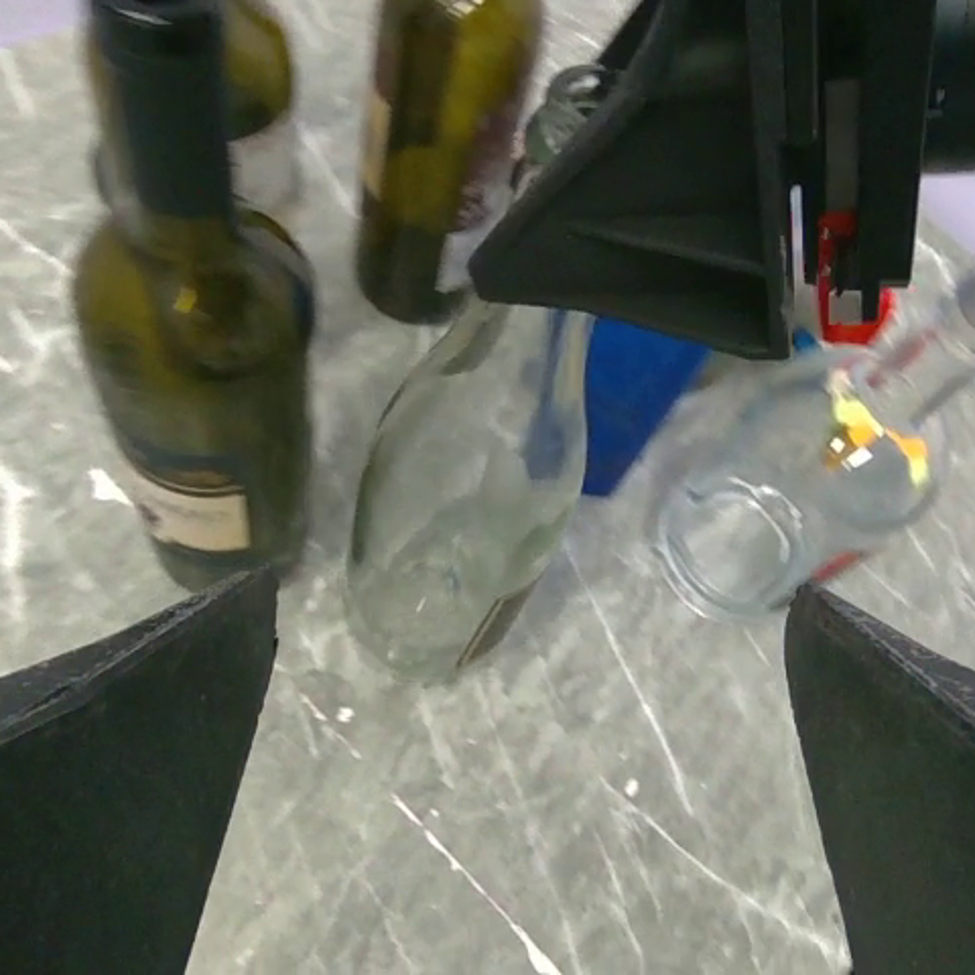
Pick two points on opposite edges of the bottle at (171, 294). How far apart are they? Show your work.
Real size ≈ 6.8 cm
Opposite edges: (74, 294), (311, 294)
Size in pixels = 311 - 74 = 237 px
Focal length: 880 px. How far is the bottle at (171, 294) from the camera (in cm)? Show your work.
Depth = focal length * real size / size in pixels = 880 * 6.8 / 237 = 25.2 cm
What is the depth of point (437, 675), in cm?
41.9
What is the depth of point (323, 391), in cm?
48.4
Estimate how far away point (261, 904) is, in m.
0.366
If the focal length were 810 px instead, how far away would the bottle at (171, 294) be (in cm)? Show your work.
Depth = focal length * real size / size in pixels = 810 * 6.8 / 237 = 23.2 cm
